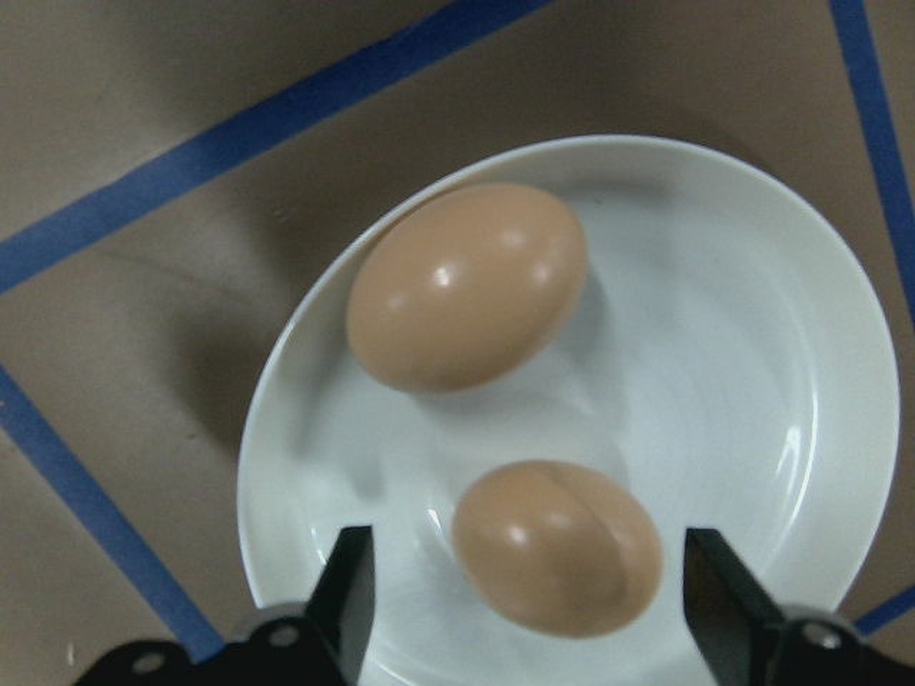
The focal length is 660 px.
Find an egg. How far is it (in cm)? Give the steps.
Location: (472, 282)
Edges: (359, 359), (575, 215)
Size in the image = √((575 - 359)² + (359 - 215)²) = 260 px
Physical size ≈ 5.8 cm
Distance from the camera = focal length × physical size / size in the image = 660 × 5.8 / 260 = 14.7 cm
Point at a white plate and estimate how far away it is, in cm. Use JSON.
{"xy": [719, 372], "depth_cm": 19.1}
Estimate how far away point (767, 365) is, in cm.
19.2
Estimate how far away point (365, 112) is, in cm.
15.9
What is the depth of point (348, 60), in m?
0.156
